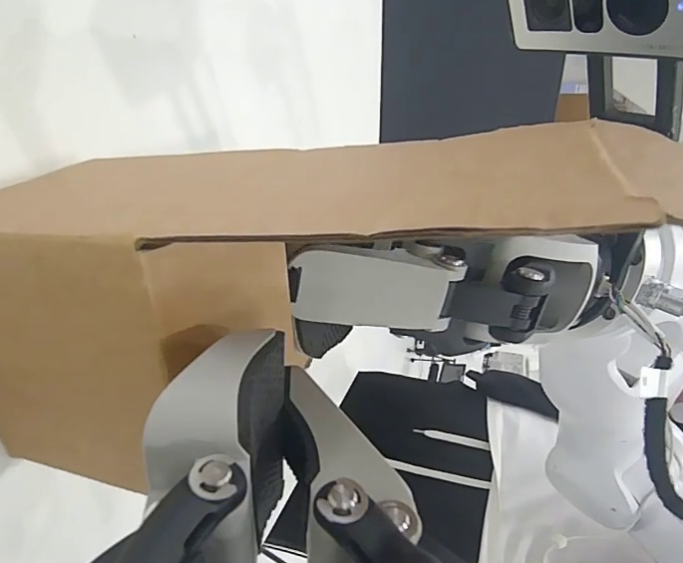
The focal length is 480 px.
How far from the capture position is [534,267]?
16.3 cm

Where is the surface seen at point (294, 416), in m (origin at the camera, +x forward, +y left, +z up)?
(0.108, 0.011, -0.031)

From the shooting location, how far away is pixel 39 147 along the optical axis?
0.160 metres

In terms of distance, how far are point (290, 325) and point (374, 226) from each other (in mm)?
59

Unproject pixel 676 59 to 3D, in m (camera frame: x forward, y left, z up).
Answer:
(0.159, -0.098, 0.065)

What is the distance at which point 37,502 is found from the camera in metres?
0.155

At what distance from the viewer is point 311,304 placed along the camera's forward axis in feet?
0.467

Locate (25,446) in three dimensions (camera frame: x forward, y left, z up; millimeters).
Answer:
(138, 104, -53)

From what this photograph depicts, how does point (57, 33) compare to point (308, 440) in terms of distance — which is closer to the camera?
point (308, 440)

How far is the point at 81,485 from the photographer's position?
0.582 feet

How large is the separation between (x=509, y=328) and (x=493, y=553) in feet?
2.429

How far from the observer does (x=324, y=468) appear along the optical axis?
93 millimetres

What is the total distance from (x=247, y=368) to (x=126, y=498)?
0.513ft

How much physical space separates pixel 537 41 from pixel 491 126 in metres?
0.933

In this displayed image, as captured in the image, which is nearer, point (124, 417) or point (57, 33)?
point (124, 417)

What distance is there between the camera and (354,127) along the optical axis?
0.495 metres

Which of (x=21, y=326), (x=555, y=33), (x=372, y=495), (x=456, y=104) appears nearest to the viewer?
(x=372, y=495)

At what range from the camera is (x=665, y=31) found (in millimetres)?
155

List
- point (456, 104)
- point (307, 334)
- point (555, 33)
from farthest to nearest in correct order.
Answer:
point (456, 104)
point (555, 33)
point (307, 334)

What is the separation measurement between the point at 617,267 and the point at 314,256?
0.143 meters

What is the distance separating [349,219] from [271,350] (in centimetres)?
3.8

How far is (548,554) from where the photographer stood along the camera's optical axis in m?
0.715

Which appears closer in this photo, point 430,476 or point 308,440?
point 308,440
